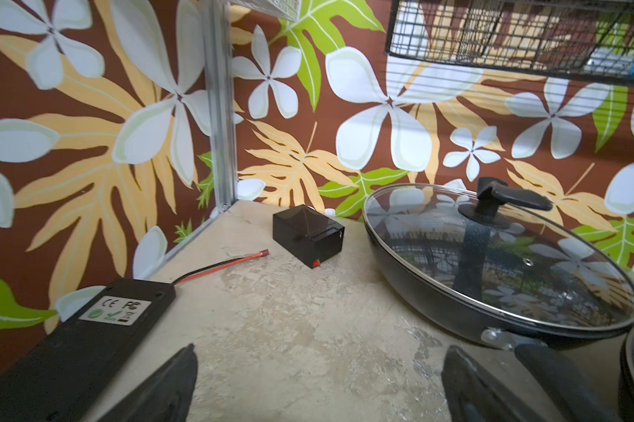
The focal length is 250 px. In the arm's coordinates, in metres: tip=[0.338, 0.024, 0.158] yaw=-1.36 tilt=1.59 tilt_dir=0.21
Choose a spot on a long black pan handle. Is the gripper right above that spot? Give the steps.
Long black pan handle: at (555, 371)
Spot straight below the gripper: below the picture
Gap right in the picture ≈ 0.164 m
Gap up in the picture ≈ 0.045 m
Picture right, in the arm's axes = (cos(yaw), sin(yaw)) = (cos(-1.36), sin(-1.36)) = (0.209, -0.978)
Picture up, in the arm's axes = (-sin(yaw), cos(yaw)) = (0.978, 0.209)
Move = gap right · picture right + gap up · picture up = 0.164 · (0.209, -0.978) + 0.045 · (0.978, 0.209) = (0.078, -0.151) m
Target = tip + move = (0.338, 0.024) + (0.078, -0.151) = (0.416, -0.127) m
Length of the move = √(0.078² + (-0.151)²) = 0.170 m
Lined up (within 0.02 m)? 0.170 ≥ 0.02, so no
